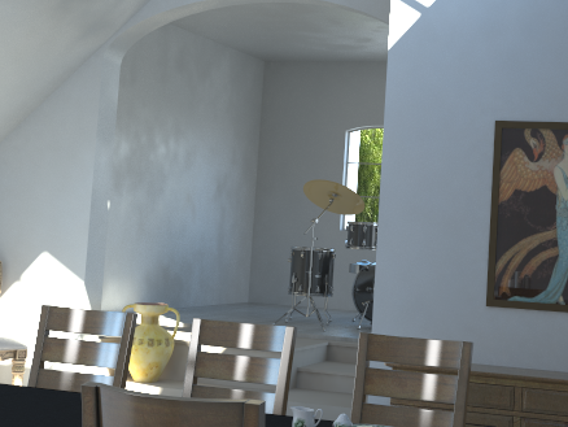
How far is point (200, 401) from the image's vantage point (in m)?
2.68

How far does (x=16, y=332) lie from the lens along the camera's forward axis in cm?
917

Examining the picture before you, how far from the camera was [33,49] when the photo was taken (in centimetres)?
845

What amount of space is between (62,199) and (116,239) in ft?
7.34

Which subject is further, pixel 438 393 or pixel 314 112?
pixel 314 112

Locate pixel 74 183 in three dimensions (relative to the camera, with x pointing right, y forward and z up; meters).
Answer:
(-1.60, 9.02, 0.24)

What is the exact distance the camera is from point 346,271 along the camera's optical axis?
13596mm

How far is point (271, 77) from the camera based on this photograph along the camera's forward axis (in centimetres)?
1408

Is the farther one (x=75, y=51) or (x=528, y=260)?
(x=75, y=51)

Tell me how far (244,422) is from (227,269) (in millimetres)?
10870

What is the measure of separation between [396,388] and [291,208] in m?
9.36

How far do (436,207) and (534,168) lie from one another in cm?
61

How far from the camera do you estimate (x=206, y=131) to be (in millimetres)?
12838

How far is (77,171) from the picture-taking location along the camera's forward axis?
9013 millimetres

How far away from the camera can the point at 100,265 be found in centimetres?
913

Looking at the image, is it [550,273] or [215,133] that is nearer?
[550,273]

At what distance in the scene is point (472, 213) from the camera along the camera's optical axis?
21.3 ft

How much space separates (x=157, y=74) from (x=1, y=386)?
7521 mm

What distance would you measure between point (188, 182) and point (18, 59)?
4255 mm

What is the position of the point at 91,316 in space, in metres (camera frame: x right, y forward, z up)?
(-0.84, 5.18, -0.44)

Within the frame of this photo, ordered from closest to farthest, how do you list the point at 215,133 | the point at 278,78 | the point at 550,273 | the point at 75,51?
the point at 550,273, the point at 75,51, the point at 215,133, the point at 278,78

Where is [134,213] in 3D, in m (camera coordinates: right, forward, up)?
(-1.46, 11.53, 0.01)

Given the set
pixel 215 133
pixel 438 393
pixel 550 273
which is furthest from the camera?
pixel 215 133
